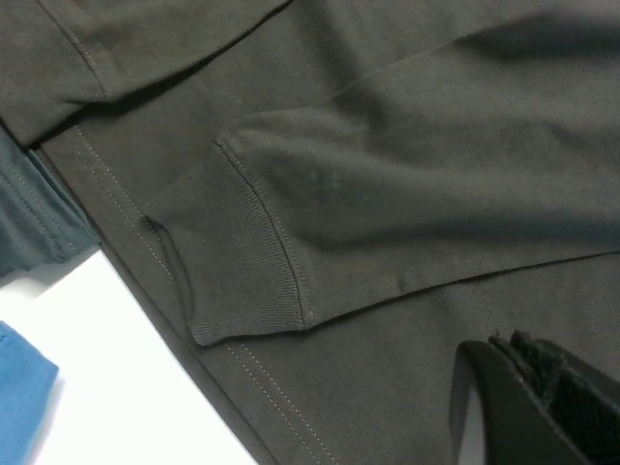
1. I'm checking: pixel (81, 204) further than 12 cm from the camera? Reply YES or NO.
YES
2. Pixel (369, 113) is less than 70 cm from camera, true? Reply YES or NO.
YES
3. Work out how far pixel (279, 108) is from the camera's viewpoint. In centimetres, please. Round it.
29 cm
